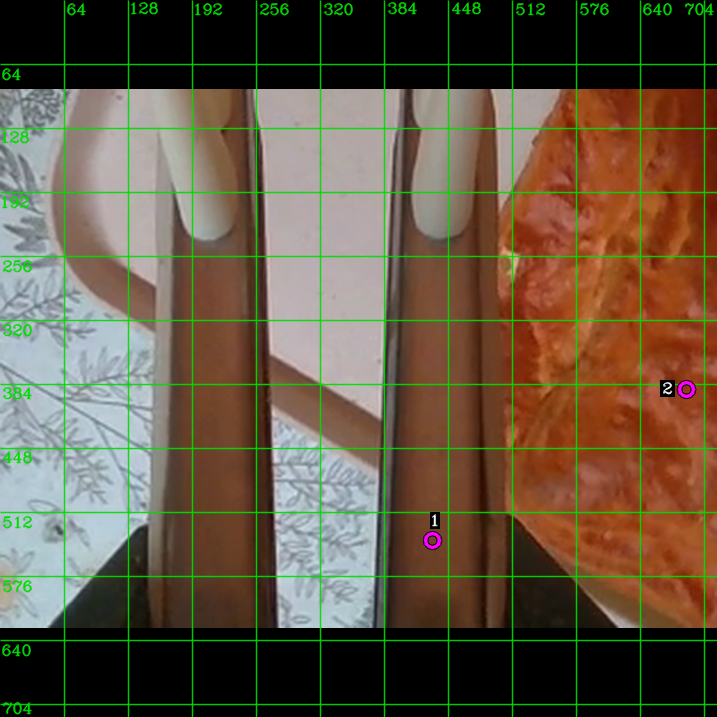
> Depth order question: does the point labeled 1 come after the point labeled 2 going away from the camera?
No
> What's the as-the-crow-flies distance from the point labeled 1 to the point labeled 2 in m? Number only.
0.099
